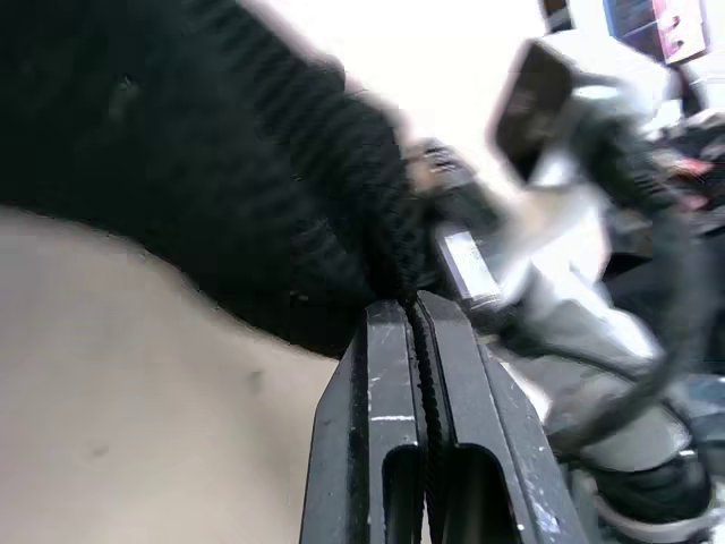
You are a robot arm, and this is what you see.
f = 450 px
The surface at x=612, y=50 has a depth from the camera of 15 cm.
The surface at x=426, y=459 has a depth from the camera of 6 cm.
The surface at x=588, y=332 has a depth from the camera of 19 cm.
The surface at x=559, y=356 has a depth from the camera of 20 cm.
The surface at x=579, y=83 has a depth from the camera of 14 cm.
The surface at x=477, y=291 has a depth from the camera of 14 cm.
